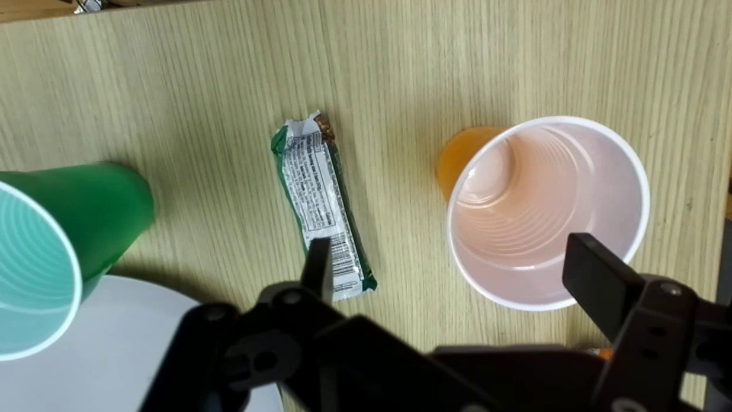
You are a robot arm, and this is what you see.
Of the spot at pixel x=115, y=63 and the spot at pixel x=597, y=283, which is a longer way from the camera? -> The spot at pixel x=115, y=63.
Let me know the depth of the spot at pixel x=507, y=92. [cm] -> Approximately 30.3 cm.
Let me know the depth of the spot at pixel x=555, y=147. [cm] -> Approximately 23.8 cm.
